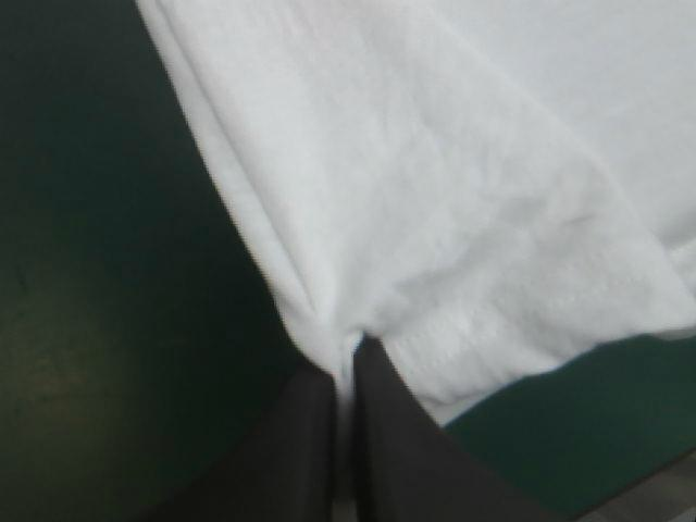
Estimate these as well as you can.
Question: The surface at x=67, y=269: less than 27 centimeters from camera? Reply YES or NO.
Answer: YES

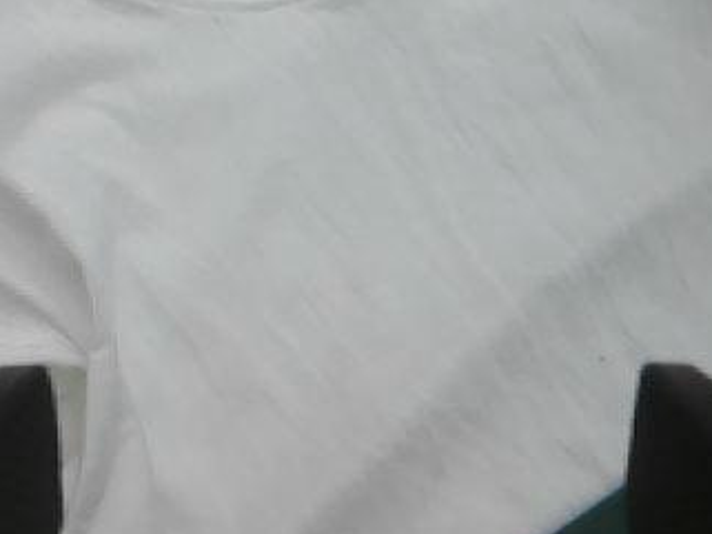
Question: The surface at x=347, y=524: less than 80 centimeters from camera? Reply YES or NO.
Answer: YES

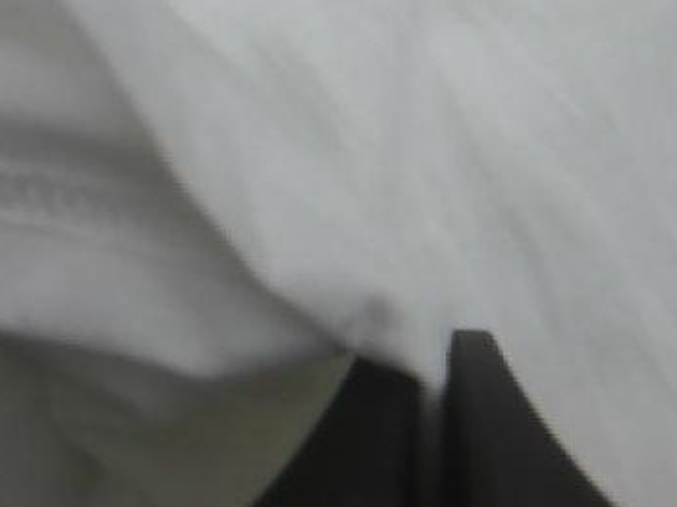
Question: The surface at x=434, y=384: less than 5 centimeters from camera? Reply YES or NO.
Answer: NO

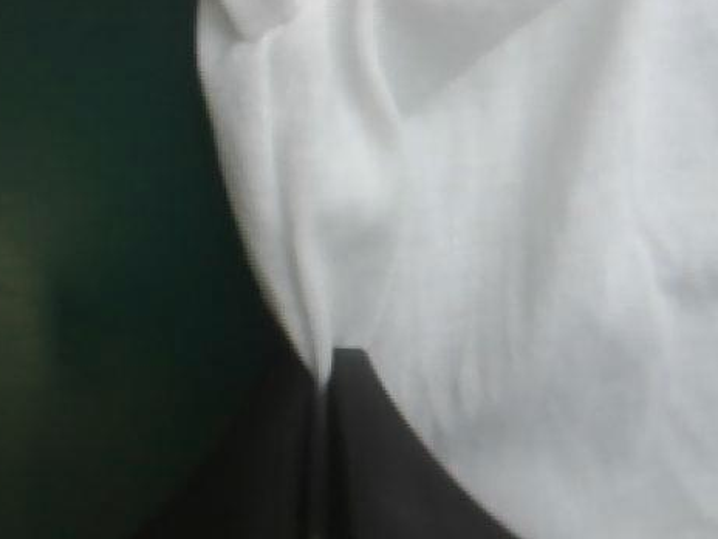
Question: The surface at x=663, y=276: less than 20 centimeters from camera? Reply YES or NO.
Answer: YES

